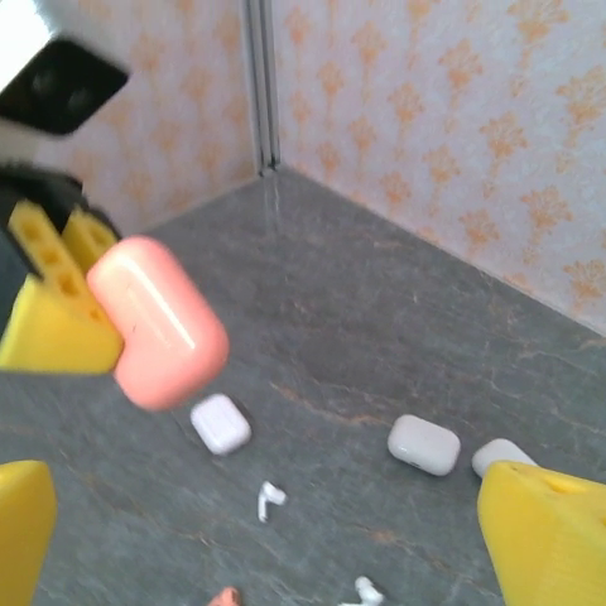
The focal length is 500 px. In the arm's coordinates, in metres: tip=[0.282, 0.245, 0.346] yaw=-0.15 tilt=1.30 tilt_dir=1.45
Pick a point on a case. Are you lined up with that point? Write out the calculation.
Case: pixel (158, 322)
Going straight down, the gripper lands: below the picture
Gap right in the picture: about -0.040 m
Gap up in the picture: about 0.076 m
Picture right, in the arm's axes = (cos(yaw), sin(yaw)) = (cos(-0.15), sin(-0.15)) = (0.989, -0.149)
Picture up, in the arm's axes = (-sin(yaw), cos(yaw)) = (0.149, 0.989)
Move = gap right * picture right + gap up * picture up = -0.040 * (0.989, -0.149) + 0.076 * (0.149, 0.989) = (-0.028, 0.081) m
Goal = tip + move = (0.282, 0.245) + (-0.028, 0.081) = (0.254, 0.326) m
Length of the move = sqrt((-0.028)^2 + 0.081^2) = 0.086 m
Lined up (within 0.02 m)? 0.086 >= 0.02, so no
